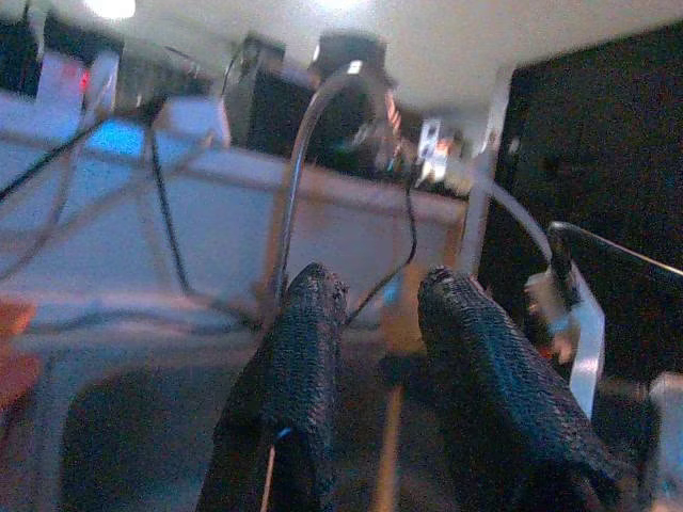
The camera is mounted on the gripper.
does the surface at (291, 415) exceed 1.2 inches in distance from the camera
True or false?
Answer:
true
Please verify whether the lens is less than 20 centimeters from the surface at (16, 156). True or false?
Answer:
false
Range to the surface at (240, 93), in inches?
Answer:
approx. 24.9 inches
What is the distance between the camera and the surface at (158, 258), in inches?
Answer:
approx. 19.6 inches
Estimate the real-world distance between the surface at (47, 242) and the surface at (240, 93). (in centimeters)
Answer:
approx. 33.5 centimeters
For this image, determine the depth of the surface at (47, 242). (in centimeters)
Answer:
approx. 43.6 centimeters
